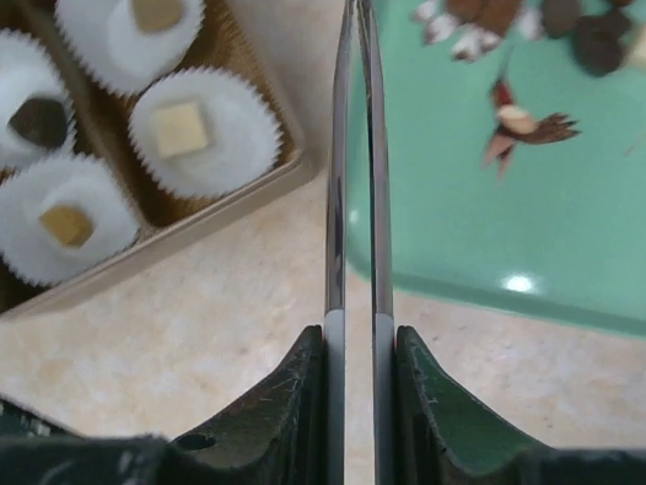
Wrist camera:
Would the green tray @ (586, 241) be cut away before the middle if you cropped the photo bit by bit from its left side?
No

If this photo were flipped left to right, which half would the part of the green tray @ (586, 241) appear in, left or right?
Left

